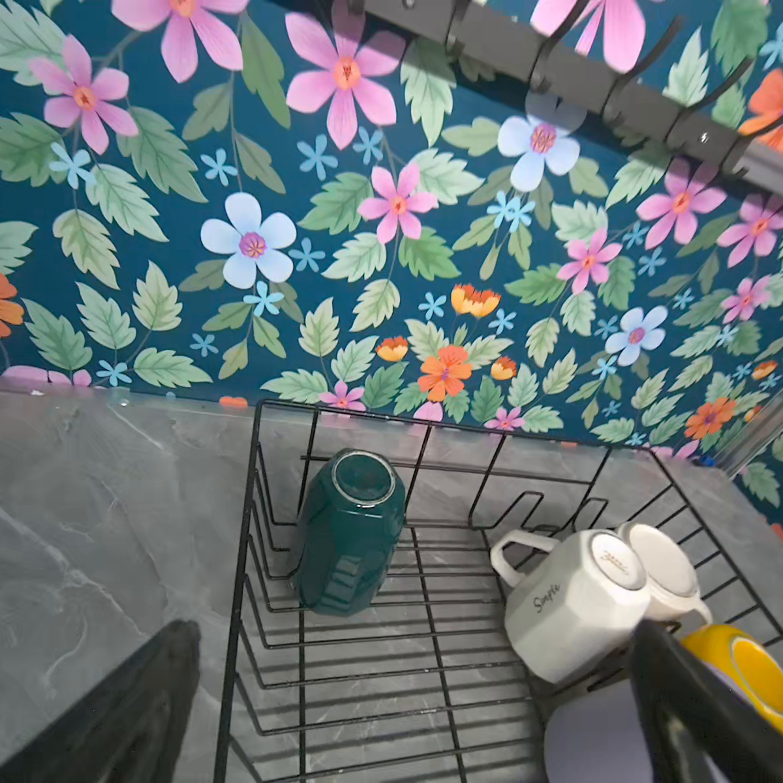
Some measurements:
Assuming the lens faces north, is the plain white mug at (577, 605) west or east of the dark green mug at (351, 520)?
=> east
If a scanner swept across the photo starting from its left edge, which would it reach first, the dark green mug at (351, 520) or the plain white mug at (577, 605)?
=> the dark green mug
